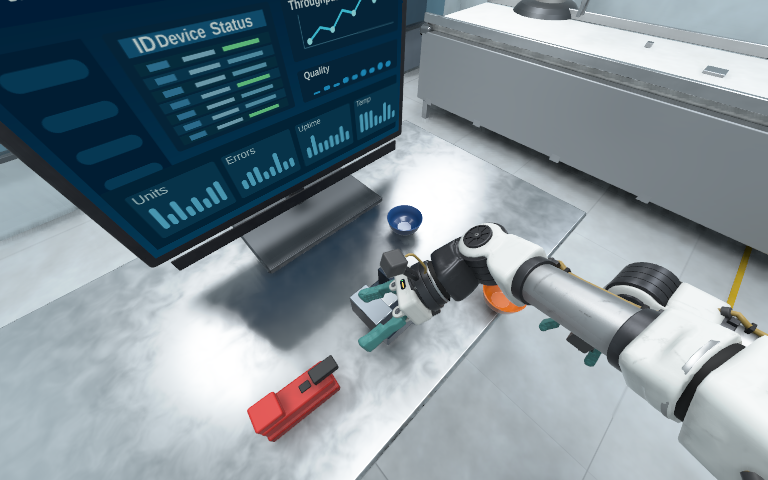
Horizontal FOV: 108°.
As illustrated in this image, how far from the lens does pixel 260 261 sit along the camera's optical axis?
0.814m

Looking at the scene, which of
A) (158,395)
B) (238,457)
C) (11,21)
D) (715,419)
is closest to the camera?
(715,419)

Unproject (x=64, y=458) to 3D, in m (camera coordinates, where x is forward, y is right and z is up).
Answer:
(0.542, -0.617, -0.422)

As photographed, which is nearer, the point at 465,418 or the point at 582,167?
the point at 465,418

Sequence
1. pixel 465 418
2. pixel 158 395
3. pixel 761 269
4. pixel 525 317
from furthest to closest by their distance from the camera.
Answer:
pixel 761 269
pixel 525 317
pixel 465 418
pixel 158 395

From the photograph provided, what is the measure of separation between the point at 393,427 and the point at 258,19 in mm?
842

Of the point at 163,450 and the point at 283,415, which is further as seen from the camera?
the point at 163,450

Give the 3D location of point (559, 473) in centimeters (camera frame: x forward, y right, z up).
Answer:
(111.6, 69.9, -92.9)

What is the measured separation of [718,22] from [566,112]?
1.678m

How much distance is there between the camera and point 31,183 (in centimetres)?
184.3

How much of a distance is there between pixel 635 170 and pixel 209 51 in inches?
90.05

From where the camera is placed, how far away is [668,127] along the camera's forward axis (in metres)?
1.555

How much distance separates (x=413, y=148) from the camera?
1175 mm

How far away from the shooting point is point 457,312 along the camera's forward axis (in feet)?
2.360

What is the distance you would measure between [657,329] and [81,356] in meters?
1.036

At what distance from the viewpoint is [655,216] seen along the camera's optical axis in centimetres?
197.3

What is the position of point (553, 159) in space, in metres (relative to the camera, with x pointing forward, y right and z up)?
(2.107, 1.273, 0.605)

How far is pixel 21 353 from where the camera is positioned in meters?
0.667

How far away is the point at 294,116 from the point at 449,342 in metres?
0.672

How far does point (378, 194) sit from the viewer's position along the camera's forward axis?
1.000 metres

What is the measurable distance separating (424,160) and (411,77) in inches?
114.08

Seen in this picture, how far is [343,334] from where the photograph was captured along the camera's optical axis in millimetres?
687

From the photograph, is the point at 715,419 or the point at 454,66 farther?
the point at 454,66
